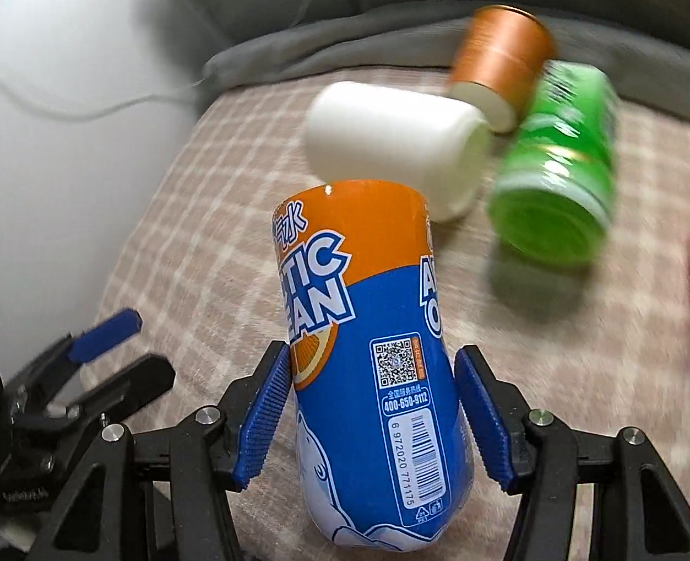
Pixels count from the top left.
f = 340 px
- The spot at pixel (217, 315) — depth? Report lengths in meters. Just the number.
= 0.247
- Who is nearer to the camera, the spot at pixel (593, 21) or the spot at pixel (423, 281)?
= spot at pixel (423, 281)
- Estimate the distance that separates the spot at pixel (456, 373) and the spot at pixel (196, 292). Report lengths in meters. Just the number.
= 0.228
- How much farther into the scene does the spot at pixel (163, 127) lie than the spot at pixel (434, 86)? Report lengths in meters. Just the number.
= 0.168
